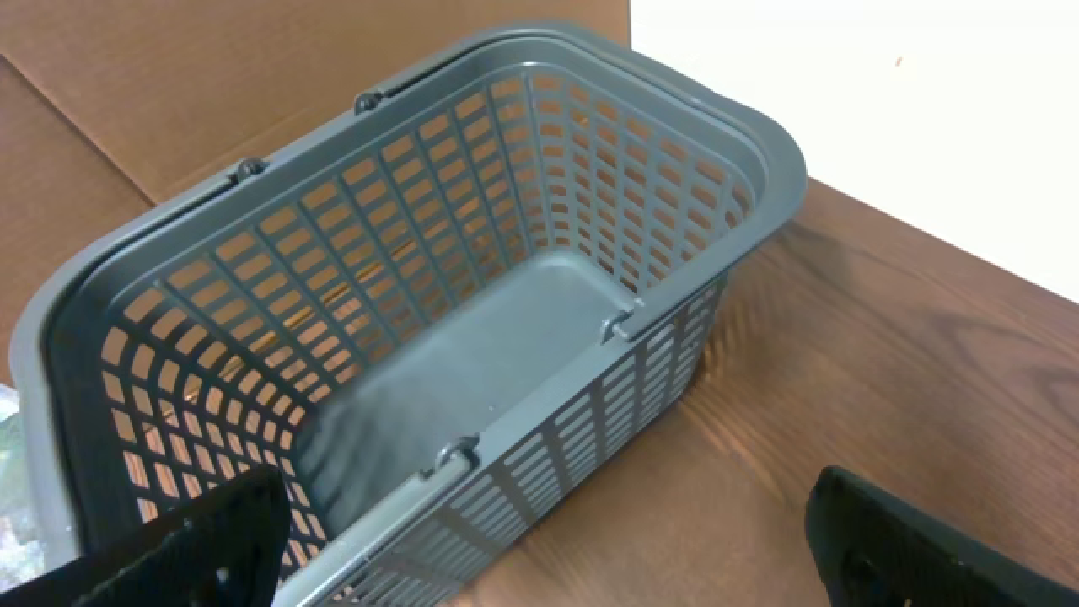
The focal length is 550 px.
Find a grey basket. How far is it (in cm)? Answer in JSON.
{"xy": [402, 317], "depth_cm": 54.8}
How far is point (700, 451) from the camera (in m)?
0.501
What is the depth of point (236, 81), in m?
0.498
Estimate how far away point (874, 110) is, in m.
0.564
